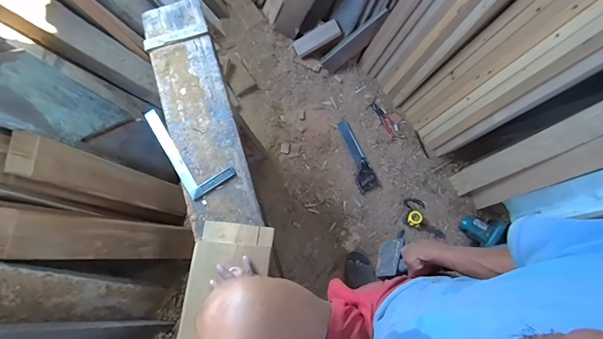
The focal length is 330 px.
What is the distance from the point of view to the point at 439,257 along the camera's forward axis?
0.648 m

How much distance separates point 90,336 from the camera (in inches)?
34.46

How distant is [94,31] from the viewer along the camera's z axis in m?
1.092

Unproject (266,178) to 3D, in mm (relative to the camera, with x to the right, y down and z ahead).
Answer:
(-152, 38, 1444)

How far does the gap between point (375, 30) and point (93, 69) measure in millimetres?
1111

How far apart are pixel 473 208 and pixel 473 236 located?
14.1cm

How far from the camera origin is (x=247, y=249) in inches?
31.01

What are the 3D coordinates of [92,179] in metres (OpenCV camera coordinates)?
(-0.624, 0.030, 0.982)

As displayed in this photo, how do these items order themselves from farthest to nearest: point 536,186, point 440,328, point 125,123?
1. point 536,186
2. point 125,123
3. point 440,328

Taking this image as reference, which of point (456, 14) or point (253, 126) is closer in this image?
point (456, 14)

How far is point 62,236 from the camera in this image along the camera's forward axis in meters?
0.878

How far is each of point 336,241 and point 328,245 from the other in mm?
38

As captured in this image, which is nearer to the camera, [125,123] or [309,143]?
[125,123]

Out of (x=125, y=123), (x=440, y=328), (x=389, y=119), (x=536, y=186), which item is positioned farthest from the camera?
(x=389, y=119)

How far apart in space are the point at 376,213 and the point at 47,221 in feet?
3.749

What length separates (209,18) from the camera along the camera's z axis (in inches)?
59.97

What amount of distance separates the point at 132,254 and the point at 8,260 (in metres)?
0.315

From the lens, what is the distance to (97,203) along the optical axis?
101.1 centimetres

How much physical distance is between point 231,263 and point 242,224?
0.326ft

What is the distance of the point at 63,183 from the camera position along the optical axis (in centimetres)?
89.4

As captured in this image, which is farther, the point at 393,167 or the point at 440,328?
the point at 393,167

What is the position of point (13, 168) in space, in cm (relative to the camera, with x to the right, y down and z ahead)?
(-68.4, -0.2, 78.5)

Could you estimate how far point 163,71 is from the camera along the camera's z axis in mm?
958
